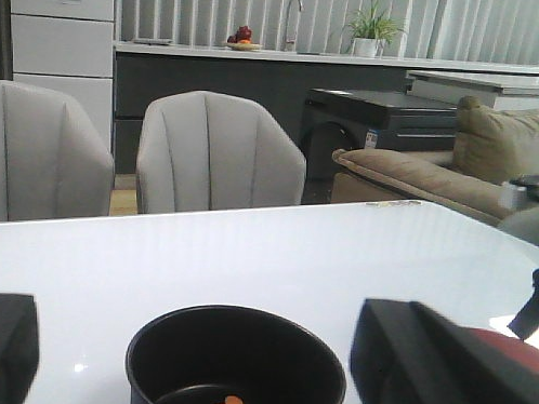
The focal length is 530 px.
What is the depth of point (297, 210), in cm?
109.8
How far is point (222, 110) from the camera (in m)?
1.493
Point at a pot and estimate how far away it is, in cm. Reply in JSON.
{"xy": [200, 354], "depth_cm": 52.1}
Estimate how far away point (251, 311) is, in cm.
50.6
